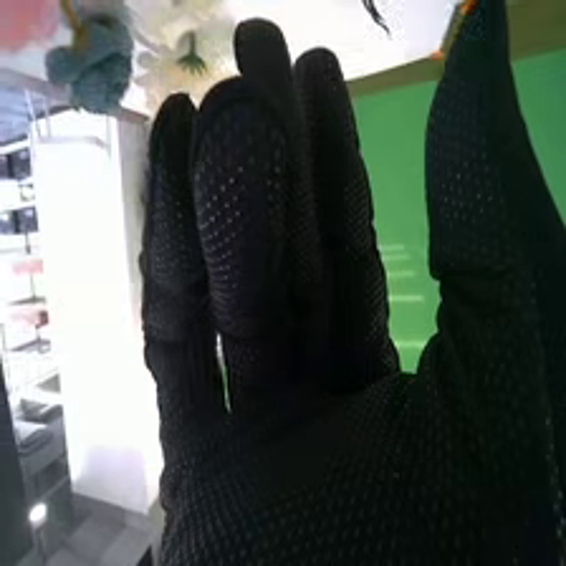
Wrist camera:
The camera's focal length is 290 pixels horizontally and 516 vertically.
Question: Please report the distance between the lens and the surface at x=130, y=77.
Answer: Roughly 0.167 m from the viewpoint.

